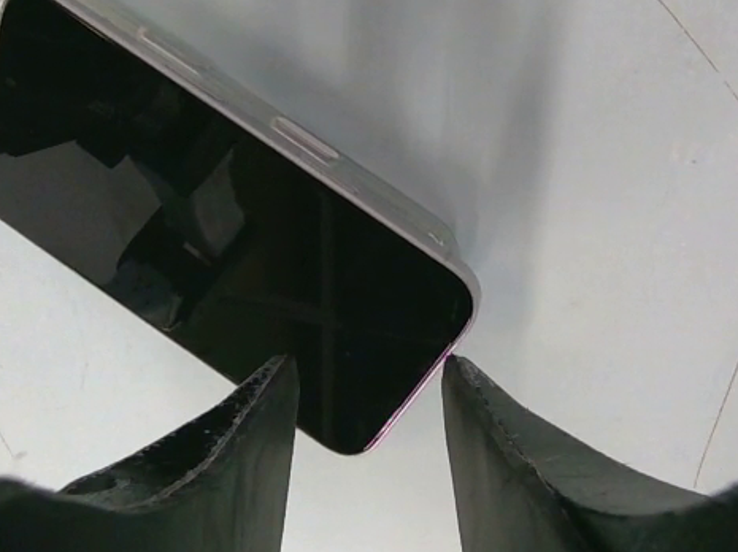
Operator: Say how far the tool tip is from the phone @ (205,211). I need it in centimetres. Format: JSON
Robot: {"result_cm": 6.6}
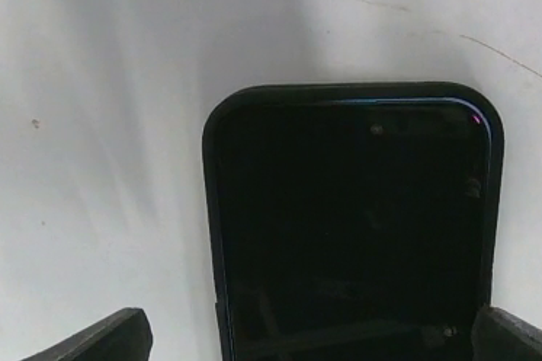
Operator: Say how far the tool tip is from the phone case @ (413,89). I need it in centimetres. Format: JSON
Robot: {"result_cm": 6.3}
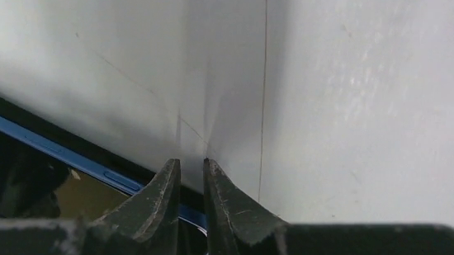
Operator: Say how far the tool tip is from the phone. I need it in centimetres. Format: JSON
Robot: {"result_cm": 8.8}
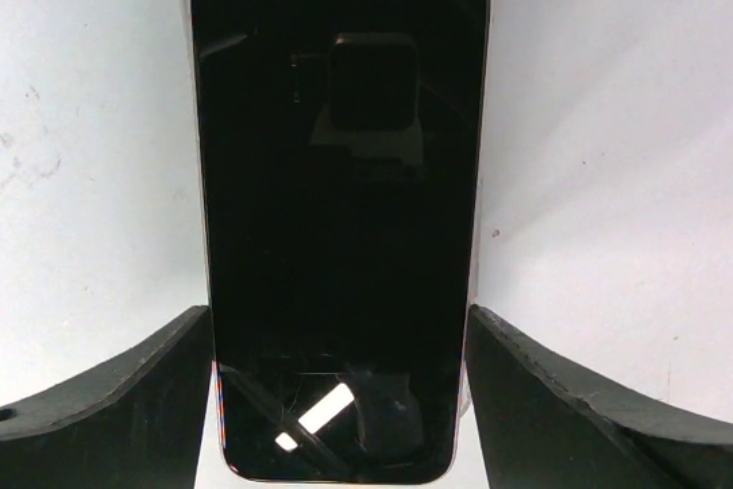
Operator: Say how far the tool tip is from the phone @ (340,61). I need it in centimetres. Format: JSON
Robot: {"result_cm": 6.6}
